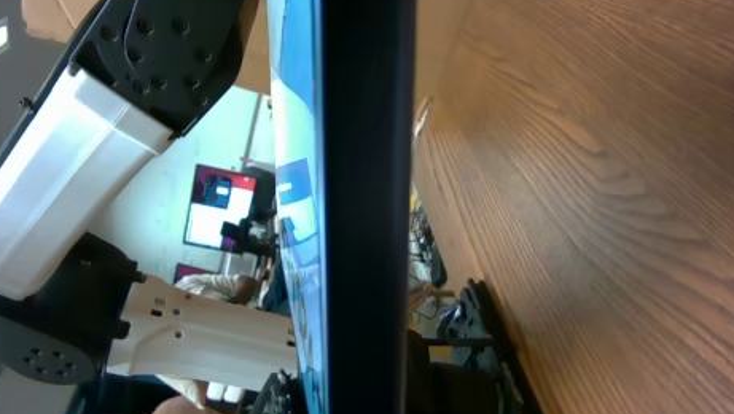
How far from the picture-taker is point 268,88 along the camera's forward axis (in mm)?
875

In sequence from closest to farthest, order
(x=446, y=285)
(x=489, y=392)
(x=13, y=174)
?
(x=13, y=174) < (x=489, y=392) < (x=446, y=285)

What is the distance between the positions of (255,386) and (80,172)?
0.21 metres

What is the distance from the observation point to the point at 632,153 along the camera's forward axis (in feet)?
1.40

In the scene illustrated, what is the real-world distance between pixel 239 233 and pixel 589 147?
2.18 m

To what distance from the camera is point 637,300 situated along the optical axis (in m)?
0.39

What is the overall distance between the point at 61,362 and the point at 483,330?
383 mm

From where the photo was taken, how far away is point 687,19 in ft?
1.33

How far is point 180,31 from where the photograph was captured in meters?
0.20

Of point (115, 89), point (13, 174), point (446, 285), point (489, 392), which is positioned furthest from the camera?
point (446, 285)

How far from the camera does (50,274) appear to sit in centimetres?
30.0

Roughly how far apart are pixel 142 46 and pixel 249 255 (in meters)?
2.62

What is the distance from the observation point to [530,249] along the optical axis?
0.53 m

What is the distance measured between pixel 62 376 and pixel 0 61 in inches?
168.83

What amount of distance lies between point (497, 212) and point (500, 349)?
16.4 centimetres

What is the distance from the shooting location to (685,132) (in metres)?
0.38

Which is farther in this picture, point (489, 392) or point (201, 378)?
point (489, 392)

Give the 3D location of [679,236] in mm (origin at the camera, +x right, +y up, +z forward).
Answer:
(212, -20, 368)

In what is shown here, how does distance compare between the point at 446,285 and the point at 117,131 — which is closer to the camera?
the point at 117,131

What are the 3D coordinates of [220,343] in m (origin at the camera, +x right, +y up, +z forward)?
(-0.108, -0.100, 0.371)

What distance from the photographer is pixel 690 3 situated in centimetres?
40.9

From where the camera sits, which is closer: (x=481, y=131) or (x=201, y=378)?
(x=201, y=378)

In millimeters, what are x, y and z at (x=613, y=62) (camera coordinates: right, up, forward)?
(218, 128, 475)
